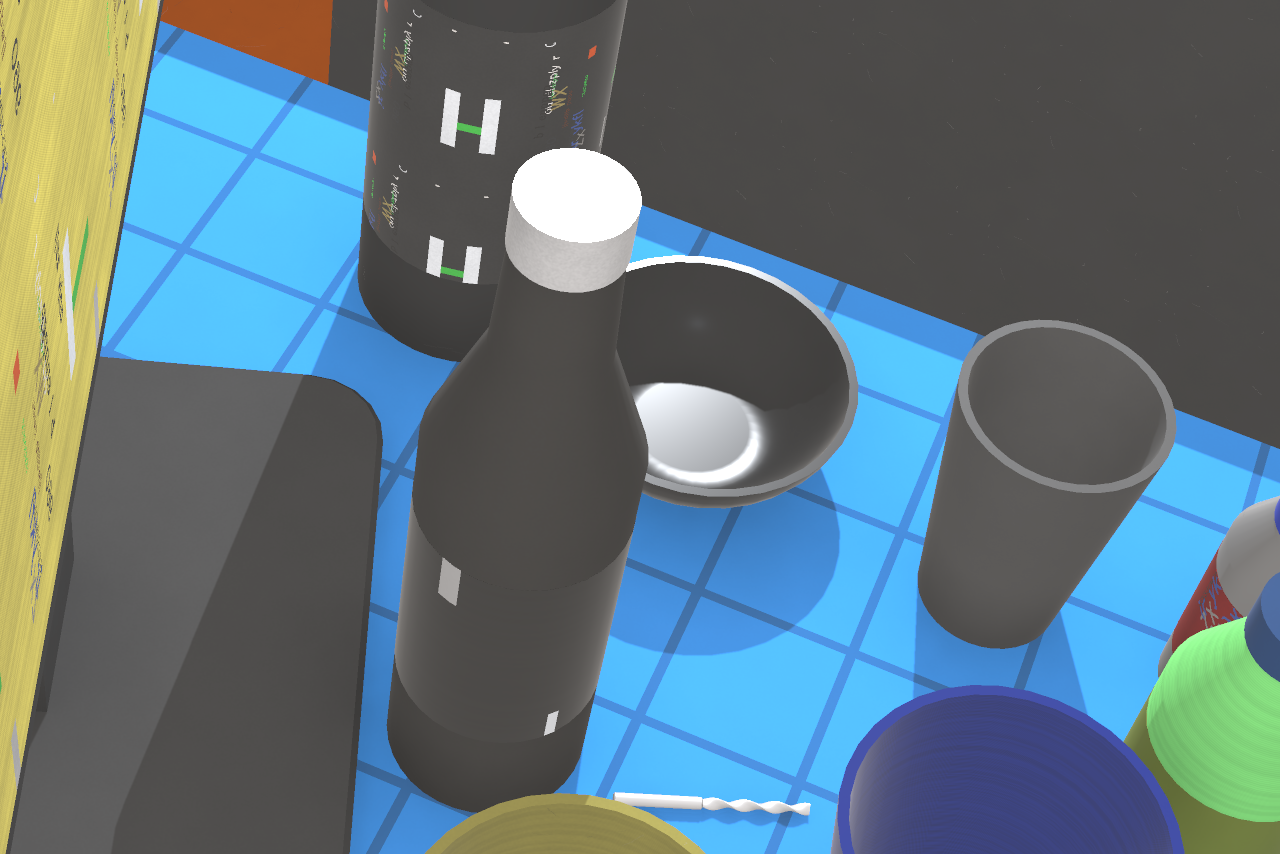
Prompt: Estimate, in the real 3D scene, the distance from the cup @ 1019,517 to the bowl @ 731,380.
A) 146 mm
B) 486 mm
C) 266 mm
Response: A

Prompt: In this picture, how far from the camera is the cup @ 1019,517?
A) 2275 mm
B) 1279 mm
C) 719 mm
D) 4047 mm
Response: C

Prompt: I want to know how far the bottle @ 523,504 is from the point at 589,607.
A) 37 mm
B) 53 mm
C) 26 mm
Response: B

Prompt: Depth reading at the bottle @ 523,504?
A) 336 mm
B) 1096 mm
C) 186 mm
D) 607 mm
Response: D

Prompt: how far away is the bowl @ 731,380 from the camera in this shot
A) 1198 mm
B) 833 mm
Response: B

